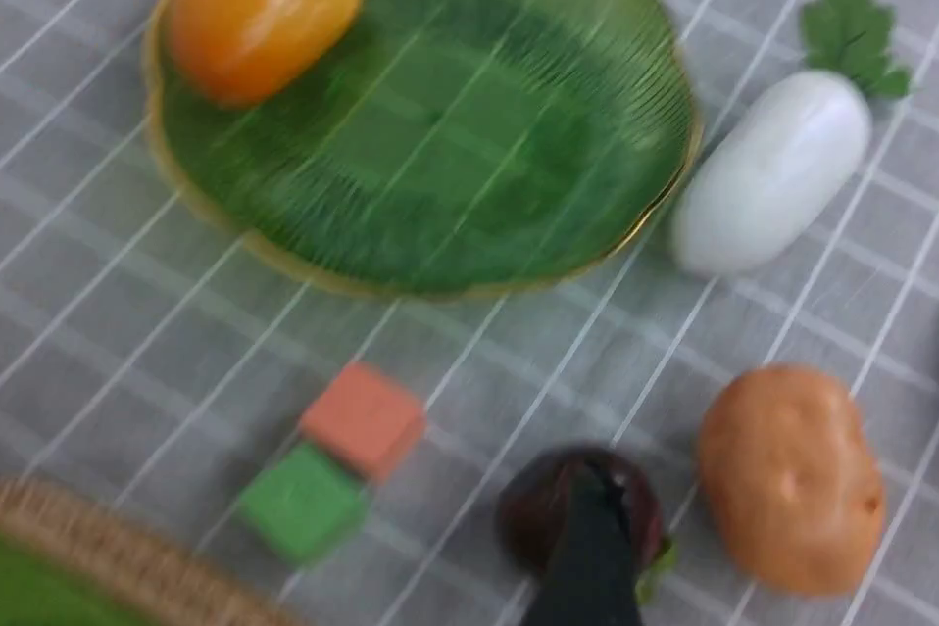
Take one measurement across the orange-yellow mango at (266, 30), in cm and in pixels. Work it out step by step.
Actual size ≈ 8.3 cm
Edge pixels: (166, 30), (345, 30)
Size in the image = 345 − 166 = 179 px
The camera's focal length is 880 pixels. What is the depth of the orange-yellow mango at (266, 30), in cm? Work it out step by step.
Distance from the camera = focal length × actual size / size in the image = 880 × 8.3 / 179 = 40.8 cm
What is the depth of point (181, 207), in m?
0.429
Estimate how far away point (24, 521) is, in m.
0.257
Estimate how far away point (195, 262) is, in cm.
41.7
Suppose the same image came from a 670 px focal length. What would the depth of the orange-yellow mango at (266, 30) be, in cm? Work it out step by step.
Distance from the camera = focal length × actual size / size in the image = 670 × 8.3 / 179 = 31.1 cm
